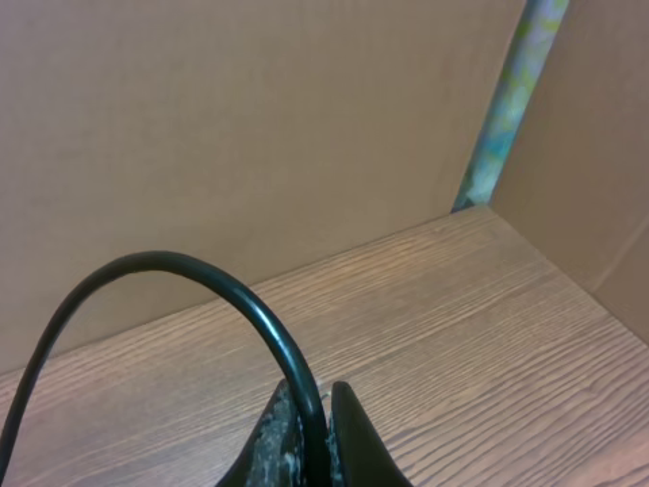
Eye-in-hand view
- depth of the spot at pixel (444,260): 632 millimetres
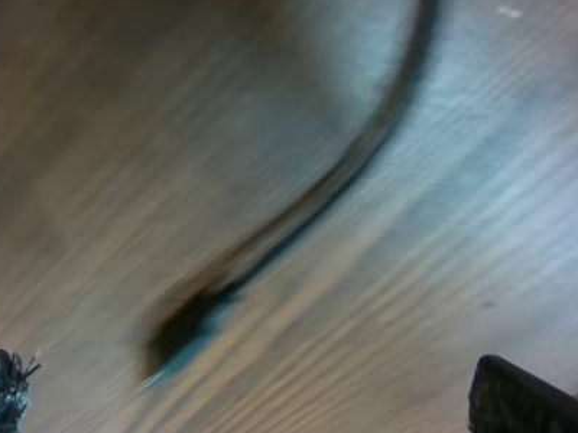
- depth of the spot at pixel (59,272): 125 millimetres
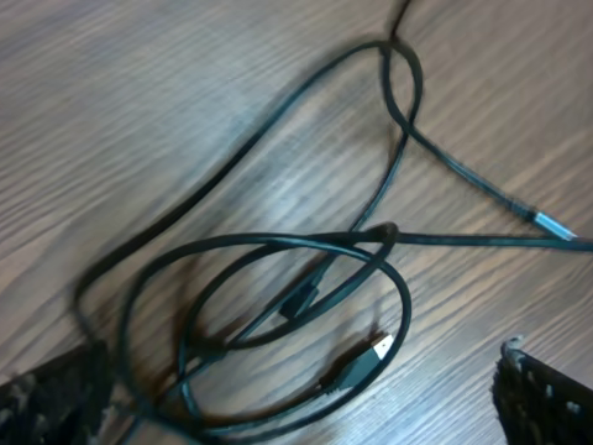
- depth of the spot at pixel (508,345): 244 millimetres
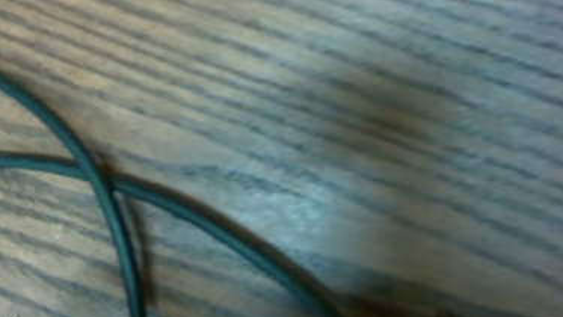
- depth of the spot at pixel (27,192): 118 millimetres
